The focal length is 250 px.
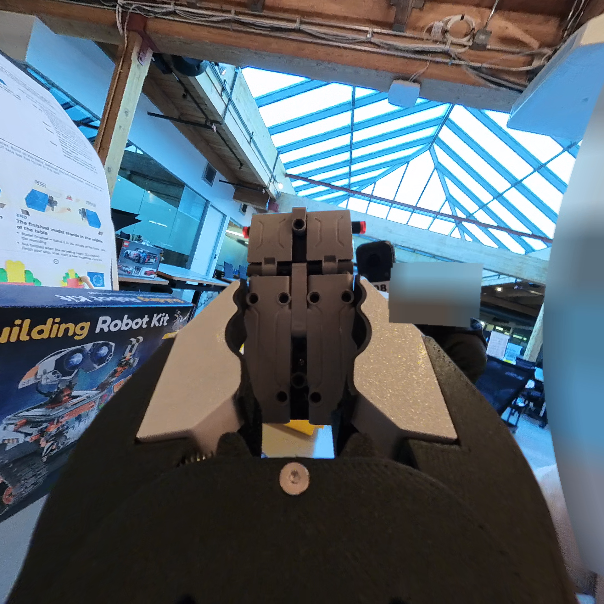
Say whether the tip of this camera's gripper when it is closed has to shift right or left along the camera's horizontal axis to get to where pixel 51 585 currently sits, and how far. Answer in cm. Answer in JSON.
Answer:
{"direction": "left", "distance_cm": 4.0}

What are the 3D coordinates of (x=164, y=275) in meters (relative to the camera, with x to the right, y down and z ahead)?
(-1.274, -0.247, 2.352)

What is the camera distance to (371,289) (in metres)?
0.12

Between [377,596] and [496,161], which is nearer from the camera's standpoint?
[377,596]

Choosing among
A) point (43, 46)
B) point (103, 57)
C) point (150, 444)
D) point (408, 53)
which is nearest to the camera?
point (150, 444)

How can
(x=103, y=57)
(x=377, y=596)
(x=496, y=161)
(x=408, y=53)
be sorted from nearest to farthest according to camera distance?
1. (x=377, y=596)
2. (x=408, y=53)
3. (x=103, y=57)
4. (x=496, y=161)

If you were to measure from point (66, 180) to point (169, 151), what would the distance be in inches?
225.70

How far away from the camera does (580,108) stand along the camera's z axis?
5.177 ft

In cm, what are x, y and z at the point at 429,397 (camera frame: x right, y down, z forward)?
(3.5, 2.6, 7.0)

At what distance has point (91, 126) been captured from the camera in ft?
11.73

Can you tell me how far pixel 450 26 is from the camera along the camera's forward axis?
1.97m

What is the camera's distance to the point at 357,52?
6.889 ft

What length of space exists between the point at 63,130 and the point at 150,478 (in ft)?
1.79

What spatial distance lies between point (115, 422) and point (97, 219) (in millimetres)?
473

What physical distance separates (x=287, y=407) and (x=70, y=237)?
1.405 feet

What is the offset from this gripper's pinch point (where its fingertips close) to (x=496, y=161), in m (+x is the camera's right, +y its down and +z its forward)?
(3.819, -2.747, 4.828)

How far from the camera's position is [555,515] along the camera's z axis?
29.1 centimetres

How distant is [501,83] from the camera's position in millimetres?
1903

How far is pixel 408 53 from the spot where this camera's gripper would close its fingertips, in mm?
2837

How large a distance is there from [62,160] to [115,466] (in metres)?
0.48

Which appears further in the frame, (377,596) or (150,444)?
(150,444)

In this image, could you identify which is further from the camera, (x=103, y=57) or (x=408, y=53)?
(x=103, y=57)

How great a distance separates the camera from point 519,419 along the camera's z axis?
405.4cm

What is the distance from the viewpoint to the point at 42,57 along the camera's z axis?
2.83m

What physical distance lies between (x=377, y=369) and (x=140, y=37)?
3.90m

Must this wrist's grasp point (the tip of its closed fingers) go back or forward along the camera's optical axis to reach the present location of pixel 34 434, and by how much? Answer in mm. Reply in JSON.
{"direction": "forward", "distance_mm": 88}

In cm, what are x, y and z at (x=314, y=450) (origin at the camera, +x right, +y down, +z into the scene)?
(2.6, 29.9, 51.1)
